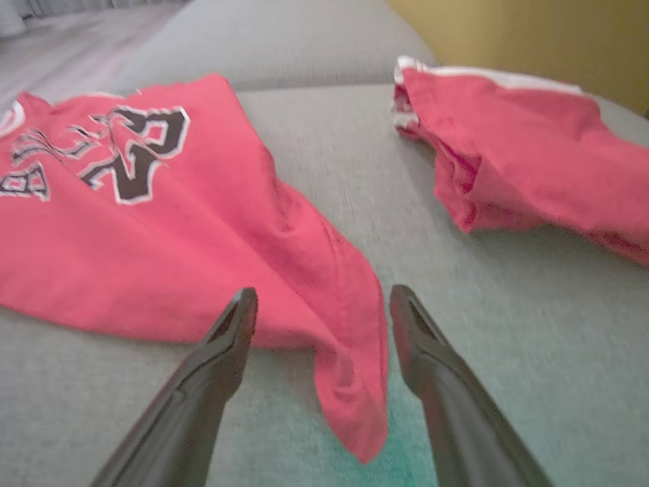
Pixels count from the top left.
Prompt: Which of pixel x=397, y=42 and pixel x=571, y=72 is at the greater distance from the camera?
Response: Pixel x=397, y=42

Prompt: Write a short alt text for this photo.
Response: A robot gripper reaches toward red clothing on a grey couch.

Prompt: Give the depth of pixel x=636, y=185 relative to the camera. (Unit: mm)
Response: 156 mm

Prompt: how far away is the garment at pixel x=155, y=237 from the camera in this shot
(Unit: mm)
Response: 159 mm

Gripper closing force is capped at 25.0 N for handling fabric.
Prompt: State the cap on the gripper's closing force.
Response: 25.0 N

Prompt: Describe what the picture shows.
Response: Two dark gripper fingers are open around the end of a red garment with black-and-white lettering, while another red piece with white trim lies on the same grey fabric surface.

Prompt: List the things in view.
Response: Two red garments, a grey cushioned surface, two gripper fingers

